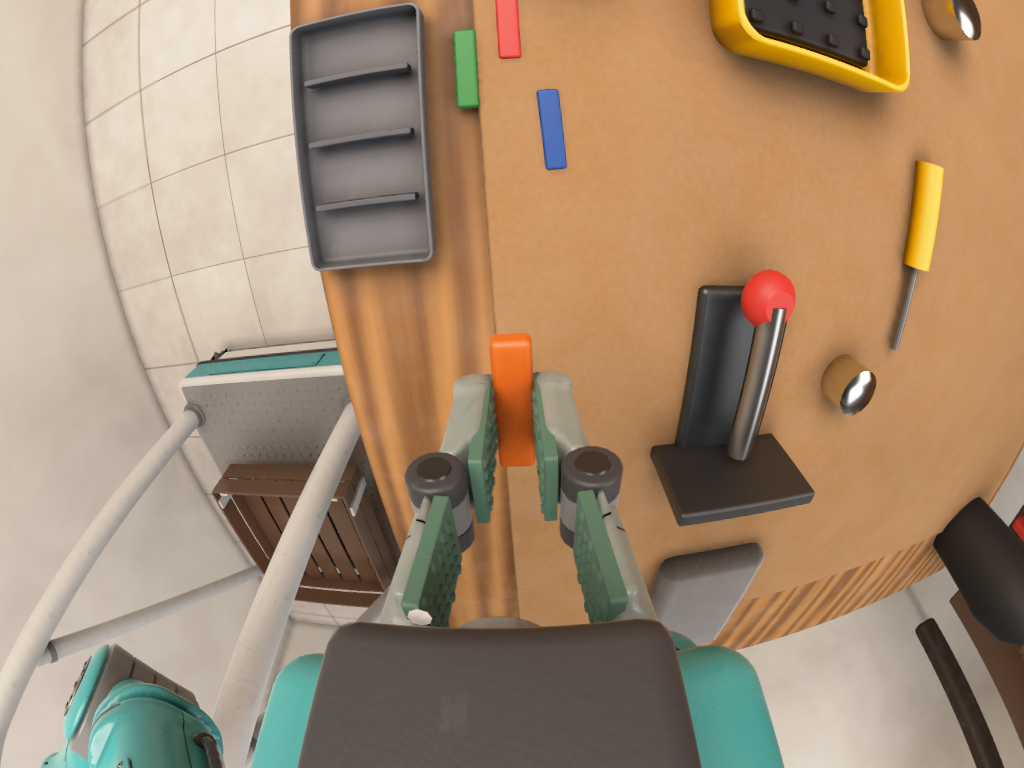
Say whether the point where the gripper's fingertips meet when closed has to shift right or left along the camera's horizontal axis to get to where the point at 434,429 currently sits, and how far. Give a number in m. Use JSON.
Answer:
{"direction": "left", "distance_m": 0.061}

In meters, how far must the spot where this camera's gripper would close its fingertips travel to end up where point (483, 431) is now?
0.022

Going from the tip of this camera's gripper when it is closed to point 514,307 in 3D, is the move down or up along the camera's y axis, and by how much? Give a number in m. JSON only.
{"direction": "up", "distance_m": 0.064}

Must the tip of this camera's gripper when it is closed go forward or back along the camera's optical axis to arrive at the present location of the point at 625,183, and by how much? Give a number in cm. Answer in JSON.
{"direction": "forward", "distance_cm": 10.1}

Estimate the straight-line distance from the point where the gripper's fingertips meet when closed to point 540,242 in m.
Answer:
0.158

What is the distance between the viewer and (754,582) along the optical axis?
464mm

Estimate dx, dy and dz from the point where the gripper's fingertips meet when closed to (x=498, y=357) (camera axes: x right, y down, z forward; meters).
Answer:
(-0.005, -0.022, -0.005)

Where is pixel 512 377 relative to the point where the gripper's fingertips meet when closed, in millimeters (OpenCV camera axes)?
(-1, -16, -1)

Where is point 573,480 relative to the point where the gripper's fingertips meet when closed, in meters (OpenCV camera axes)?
(0.013, 0.008, -0.039)

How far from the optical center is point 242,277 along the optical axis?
1026mm

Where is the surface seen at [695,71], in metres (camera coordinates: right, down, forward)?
(0.112, -0.190, 0.198)

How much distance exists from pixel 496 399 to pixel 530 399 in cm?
1.1

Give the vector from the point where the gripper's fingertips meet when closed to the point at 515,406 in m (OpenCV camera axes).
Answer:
(0.000, -0.007, 0.004)

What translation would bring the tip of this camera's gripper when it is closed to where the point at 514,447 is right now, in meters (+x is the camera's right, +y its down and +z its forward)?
(0.000, 0.008, 0.013)

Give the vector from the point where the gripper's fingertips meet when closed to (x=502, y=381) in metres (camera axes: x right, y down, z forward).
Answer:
(-0.004, -0.015, -0.001)

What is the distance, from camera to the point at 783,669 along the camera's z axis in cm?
151.8

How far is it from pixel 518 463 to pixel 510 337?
0.048 m

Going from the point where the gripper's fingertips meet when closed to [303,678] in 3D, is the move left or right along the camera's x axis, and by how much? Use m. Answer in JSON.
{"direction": "left", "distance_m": 0.029}

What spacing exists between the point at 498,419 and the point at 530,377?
19 millimetres

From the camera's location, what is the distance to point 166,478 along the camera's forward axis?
1234 mm
